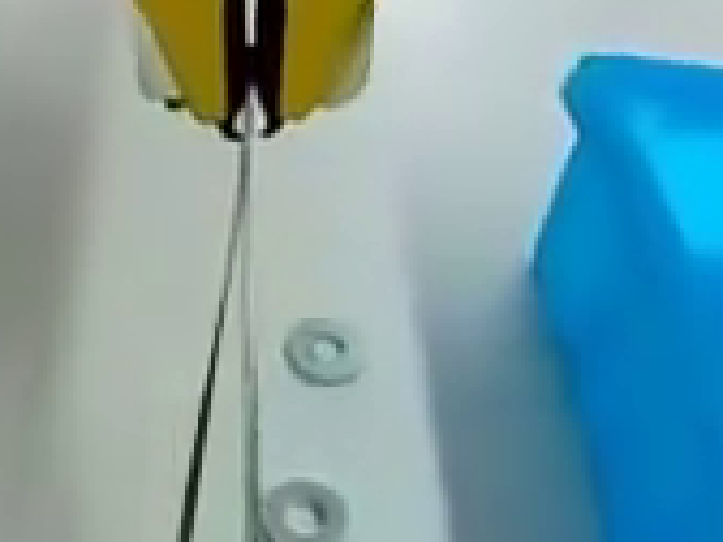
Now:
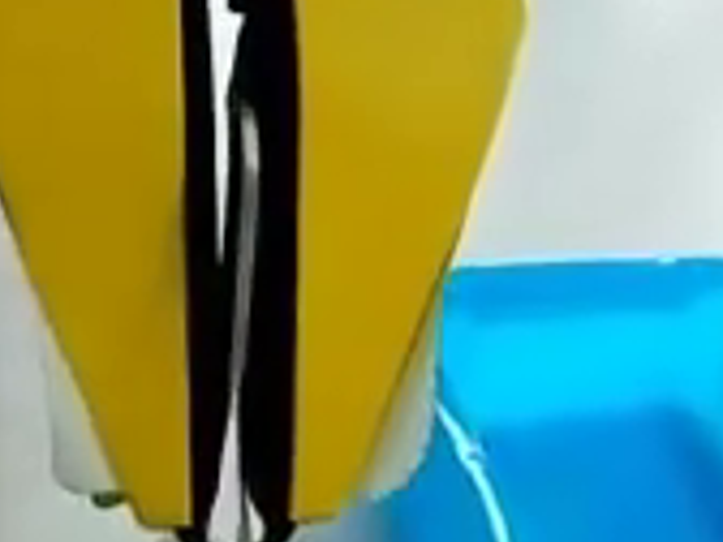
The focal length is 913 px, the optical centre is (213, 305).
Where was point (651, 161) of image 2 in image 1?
out of view
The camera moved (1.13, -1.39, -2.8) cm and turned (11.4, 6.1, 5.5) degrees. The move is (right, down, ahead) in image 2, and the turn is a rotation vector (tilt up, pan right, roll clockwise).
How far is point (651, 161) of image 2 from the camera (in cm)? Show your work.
Match in image 1: out of view, so can't triangulate
Estimated depth ≈ 37.7 cm
